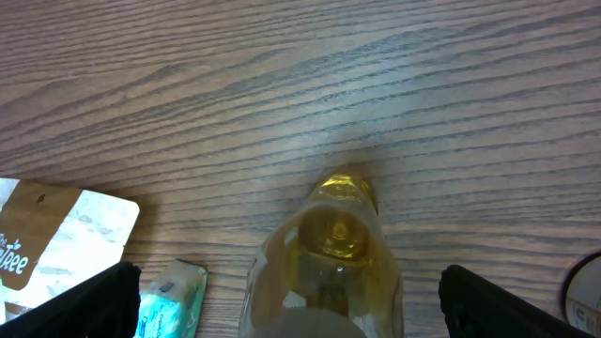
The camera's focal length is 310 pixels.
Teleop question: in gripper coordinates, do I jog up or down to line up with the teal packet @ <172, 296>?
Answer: Down
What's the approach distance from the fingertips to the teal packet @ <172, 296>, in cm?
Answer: ~5.8cm
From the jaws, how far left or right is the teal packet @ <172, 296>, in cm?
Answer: Left 7.4cm
